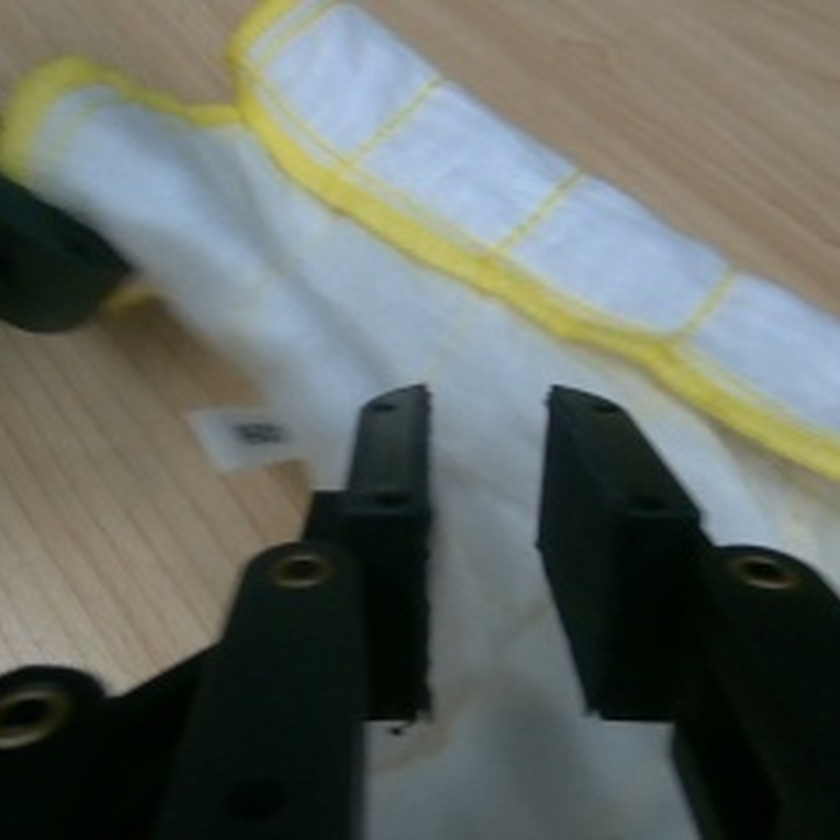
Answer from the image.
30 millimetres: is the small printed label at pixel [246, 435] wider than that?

No

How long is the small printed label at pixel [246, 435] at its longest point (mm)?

Around 21 millimetres

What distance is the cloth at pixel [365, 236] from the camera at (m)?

Around 0.187 metres

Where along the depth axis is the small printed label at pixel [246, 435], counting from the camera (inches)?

Around 6.7 inches

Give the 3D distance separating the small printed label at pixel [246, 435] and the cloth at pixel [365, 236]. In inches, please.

Around 2.3 inches

